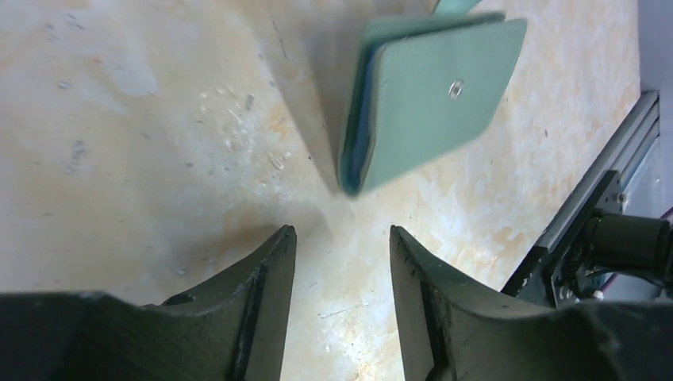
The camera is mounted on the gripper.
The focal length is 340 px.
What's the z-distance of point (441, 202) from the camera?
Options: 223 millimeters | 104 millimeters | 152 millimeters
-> 223 millimeters
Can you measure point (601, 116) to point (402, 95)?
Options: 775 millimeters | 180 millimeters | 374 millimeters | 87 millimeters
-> 374 millimeters
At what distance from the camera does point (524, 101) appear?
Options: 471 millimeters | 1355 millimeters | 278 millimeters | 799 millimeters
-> 278 millimeters
